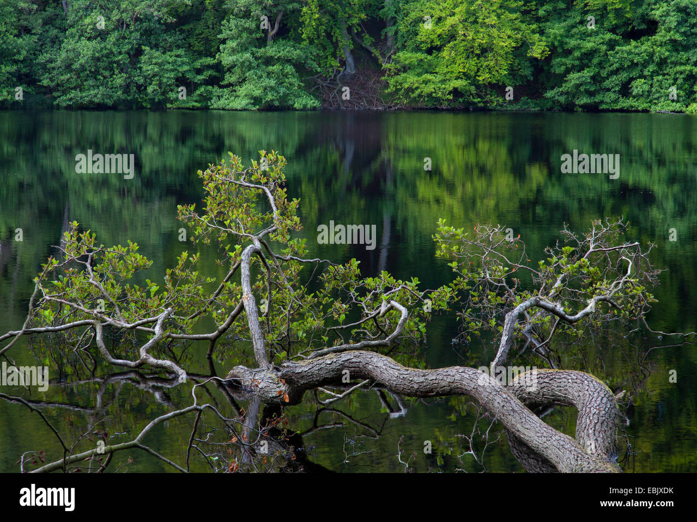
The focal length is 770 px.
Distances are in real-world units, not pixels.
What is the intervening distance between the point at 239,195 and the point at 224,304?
3.99 feet

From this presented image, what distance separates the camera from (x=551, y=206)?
17.0 meters

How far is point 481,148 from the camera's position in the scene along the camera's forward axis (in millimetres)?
26043

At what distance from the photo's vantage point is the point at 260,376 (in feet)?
20.6

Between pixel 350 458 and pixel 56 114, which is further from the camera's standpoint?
pixel 56 114

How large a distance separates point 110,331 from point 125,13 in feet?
118

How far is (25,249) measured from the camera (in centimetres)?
1243

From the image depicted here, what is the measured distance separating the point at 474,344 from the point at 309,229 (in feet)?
22.2

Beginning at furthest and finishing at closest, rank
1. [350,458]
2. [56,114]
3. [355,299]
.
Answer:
[56,114], [355,299], [350,458]

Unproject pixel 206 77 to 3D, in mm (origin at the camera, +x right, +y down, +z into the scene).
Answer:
(-7776, -10079, 42168)

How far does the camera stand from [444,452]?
18.6ft

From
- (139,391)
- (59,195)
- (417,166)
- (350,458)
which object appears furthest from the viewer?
(417,166)

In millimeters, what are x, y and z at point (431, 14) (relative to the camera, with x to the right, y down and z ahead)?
(4474, -13218, 41261)

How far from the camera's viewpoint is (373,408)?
6.36 metres

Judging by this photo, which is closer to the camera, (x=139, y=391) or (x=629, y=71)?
(x=139, y=391)

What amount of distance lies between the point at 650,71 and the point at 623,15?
3.46 meters

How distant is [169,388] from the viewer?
6.84 metres

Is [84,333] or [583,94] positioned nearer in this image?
[84,333]

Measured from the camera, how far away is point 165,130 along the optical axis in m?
31.4

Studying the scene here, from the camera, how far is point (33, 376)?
7.06 meters

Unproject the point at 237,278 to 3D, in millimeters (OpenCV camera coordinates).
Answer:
(-1395, 219, 9645)

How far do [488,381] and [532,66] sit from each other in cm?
4070
